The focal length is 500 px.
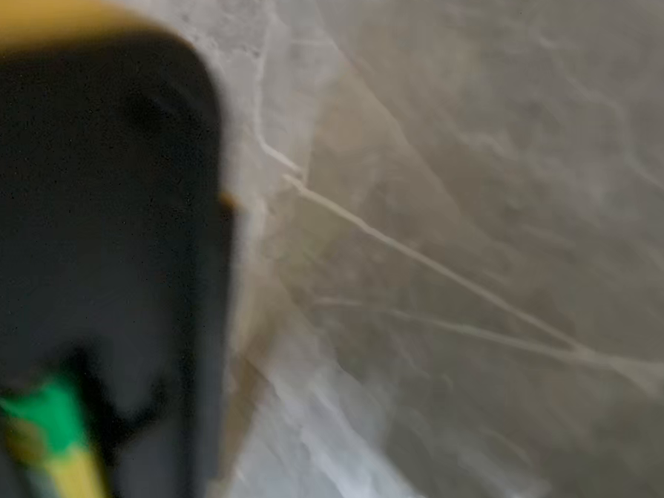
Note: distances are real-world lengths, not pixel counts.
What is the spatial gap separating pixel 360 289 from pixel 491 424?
0.136 feet

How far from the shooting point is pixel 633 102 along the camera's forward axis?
0.081 m

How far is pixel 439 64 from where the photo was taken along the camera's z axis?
4.20 inches

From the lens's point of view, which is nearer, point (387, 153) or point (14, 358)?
point (14, 358)

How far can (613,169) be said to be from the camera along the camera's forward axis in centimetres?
8.2

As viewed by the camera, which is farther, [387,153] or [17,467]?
[387,153]

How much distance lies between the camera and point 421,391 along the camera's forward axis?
0.106 metres

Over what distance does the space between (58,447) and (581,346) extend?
9.1 cm

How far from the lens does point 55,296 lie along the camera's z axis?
7.2 centimetres

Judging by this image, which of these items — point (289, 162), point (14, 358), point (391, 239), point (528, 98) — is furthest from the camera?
point (289, 162)

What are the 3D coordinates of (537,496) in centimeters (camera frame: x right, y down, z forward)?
(3.8, 4.3, 8.8)

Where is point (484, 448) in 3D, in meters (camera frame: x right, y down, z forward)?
(0.030, 0.037, 0.095)

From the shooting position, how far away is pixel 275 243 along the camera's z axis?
0.141 m

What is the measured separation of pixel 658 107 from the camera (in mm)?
78

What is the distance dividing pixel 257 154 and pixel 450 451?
0.302 ft

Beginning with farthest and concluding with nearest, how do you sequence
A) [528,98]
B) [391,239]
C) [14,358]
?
[391,239] > [528,98] > [14,358]

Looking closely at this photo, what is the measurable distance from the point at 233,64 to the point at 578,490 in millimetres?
138

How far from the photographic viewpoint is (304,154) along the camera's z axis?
134mm

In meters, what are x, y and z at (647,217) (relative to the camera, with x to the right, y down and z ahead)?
(0.051, -0.005, 0.078)

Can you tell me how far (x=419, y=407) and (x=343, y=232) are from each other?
0.043 metres

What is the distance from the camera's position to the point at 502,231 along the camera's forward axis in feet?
0.311

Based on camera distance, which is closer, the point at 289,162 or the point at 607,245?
the point at 607,245
